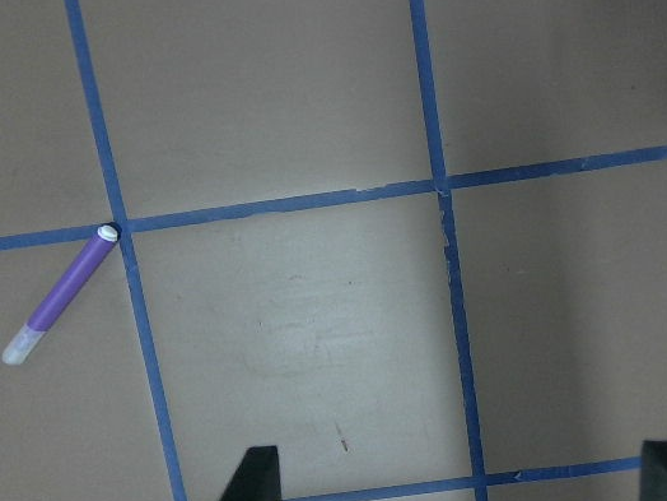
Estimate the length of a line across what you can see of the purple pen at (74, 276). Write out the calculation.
Physical span ≈ 13.8 cm
Edge pixels: (9, 363), (115, 224)
Span in pixels = √((115 − 9)² + (363 − 224)²) = 175 px
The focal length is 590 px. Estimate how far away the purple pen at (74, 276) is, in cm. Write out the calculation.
Distance from the camera = focal length × physical span / span in pixels = 590 × 13.8 / 175 = 46.5 cm
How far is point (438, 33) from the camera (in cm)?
41.4
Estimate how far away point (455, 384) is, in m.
0.458
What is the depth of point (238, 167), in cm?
43.2
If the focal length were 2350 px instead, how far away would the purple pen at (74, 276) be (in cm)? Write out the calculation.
Distance from the camera = focal length × physical span / span in pixels = 2350 × 13.8 / 175 = 185.3 cm
